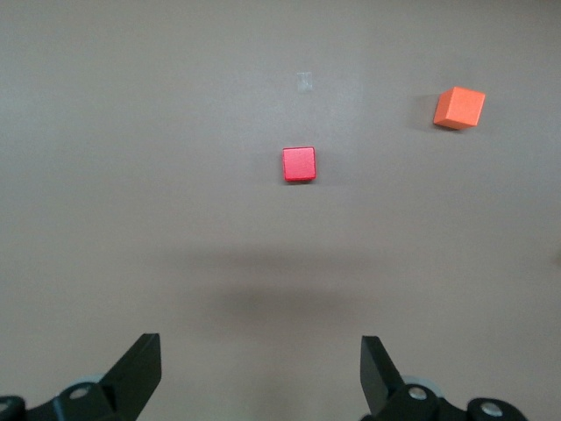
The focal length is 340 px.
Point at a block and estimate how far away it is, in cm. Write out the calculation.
Pixel: (460, 104)
Endpoints: (438, 103), (479, 113)
Span in pixels = sqrt((479 - 438)^2 + (113 - 103)^2) = 42 px
Real span: about 6.1 cm
Distance from the camera = focal length * real span / span in pixels = 340 * 6.1 / 42 = 49.4 cm
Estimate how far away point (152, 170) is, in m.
0.571
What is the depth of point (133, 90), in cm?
55.4
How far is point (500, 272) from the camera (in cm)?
58.5
